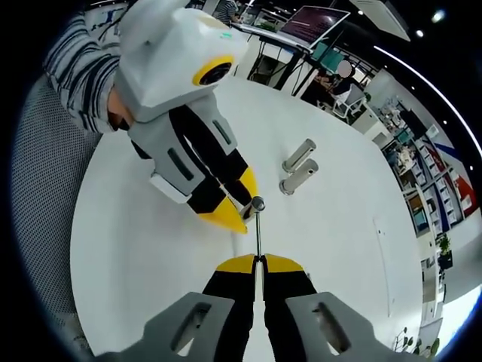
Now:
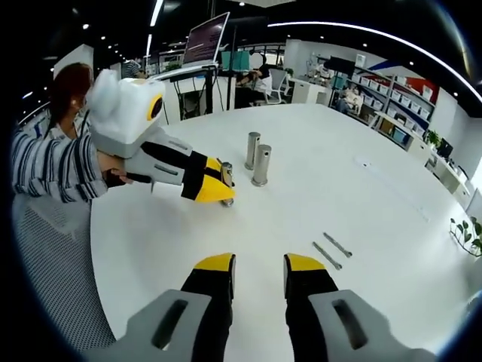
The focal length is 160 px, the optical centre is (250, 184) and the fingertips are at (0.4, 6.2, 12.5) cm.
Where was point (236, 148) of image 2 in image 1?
[285, 144]
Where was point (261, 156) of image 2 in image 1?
[305, 170]
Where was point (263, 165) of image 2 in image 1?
[300, 178]
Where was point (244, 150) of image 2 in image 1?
[290, 148]
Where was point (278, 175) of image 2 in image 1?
[306, 193]
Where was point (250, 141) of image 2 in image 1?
[302, 147]
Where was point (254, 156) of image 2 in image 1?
[297, 164]
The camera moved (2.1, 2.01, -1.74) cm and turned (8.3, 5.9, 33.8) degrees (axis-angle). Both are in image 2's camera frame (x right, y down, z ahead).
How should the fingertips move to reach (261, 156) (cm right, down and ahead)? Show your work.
In image 1: (305, 170)
Lens distortion: too large to triangulate
Depth by eye ≈ 22.1 cm
Right of the camera = (x − centre x) × depth / focal length = (261 − 250) × 22.1 / 160 = 1.5 cm
Down from the camera = (y − centre y) × depth / focal length = (156 − 184) × 22.1 / 160 = -3.9 cm
Offset = (right, down, depth) − fingertips = (1.5, -3.9, 22.1) − (0.4, 6.2, 12.5) = (1.1, -10.1, 9.6) cm
Between the fingers? no
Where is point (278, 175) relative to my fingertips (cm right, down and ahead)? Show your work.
In image 1: (306, 193)
Lens distortion: too large to triangulate
Depth by eye ≈ 27.7 cm
Right of the camera = (x − centre x) × depth / focal length = (278 − 250) × 27.7 / 160 = 4.8 cm
Down from the camera = (y − centre y) × depth / focal length = (175 − 184) × 27.7 / 160 = -1.6 cm
Offset = (right, down, depth) − fingertips = (4.8, -1.6, 27.7) − (0.4, 6.2, 12.5) = (4.4, -7.8, 15.2) cm
Between the fingers? no
